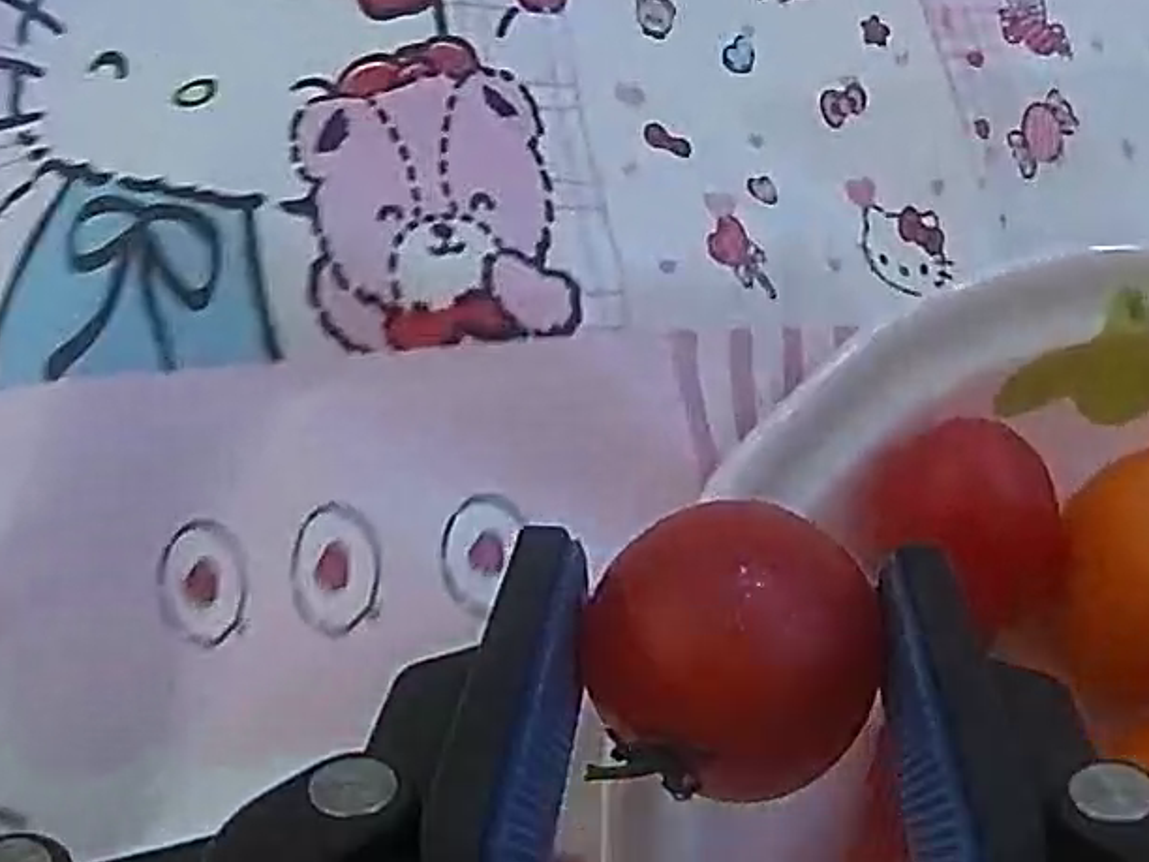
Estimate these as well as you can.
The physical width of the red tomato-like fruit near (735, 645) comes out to 3.0 centimeters.
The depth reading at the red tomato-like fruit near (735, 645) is 10.6 centimeters.
